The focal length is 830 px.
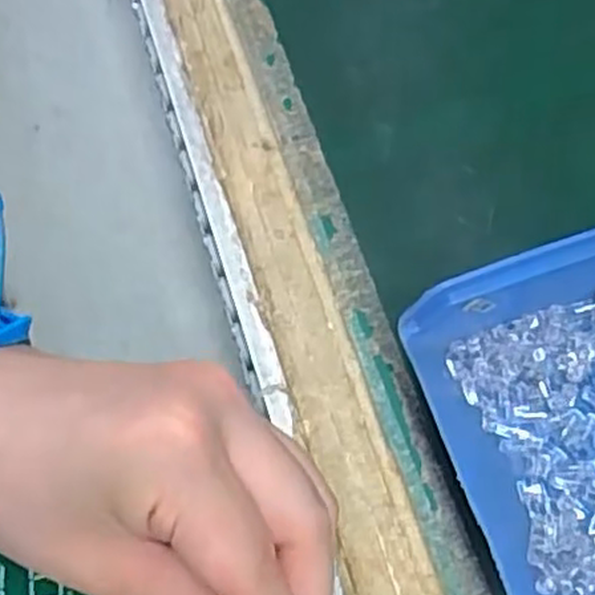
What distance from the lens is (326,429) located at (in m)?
0.268

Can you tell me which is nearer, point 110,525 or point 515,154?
point 110,525

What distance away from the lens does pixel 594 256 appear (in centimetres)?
24.3

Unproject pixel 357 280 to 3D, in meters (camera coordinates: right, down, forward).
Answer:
(0.021, -0.005, 0.287)

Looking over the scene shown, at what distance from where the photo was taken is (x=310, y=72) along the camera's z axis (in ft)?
1.068

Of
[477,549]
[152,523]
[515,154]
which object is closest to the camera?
[152,523]

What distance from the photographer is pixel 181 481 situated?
190 mm

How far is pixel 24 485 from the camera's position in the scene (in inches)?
7.94

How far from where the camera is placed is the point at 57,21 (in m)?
0.506

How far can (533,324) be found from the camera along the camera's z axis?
0.264m

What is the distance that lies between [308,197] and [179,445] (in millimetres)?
135

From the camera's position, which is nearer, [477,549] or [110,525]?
[110,525]

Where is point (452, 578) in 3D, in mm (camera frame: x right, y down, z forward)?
(47, 86, 245)

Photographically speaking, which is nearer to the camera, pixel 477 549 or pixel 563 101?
pixel 477 549

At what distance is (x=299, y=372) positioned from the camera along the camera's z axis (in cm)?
27.6

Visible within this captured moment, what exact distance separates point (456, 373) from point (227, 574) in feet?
0.337

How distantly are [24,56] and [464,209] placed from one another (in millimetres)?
309

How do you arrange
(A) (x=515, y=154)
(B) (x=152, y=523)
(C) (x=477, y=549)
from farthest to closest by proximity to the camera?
(A) (x=515, y=154) > (C) (x=477, y=549) > (B) (x=152, y=523)

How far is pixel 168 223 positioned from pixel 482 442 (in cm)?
24.3

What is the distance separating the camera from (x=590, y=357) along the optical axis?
0.873 feet

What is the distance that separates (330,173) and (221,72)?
0.213ft

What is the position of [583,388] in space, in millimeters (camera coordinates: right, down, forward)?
(93, 30, 263)

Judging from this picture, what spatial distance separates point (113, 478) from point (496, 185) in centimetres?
18.4
